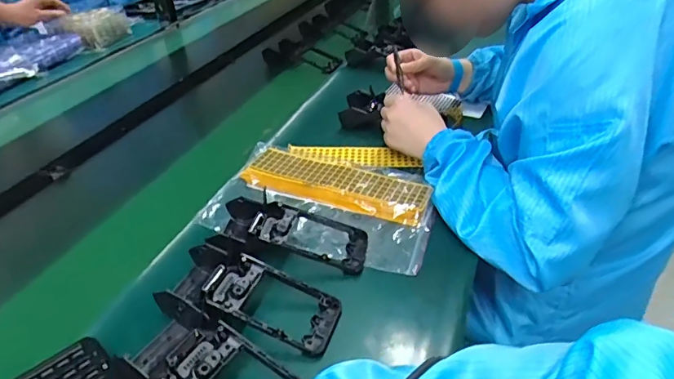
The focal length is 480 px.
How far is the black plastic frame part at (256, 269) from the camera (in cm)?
50.6
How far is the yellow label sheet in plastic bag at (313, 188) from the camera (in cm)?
64.2
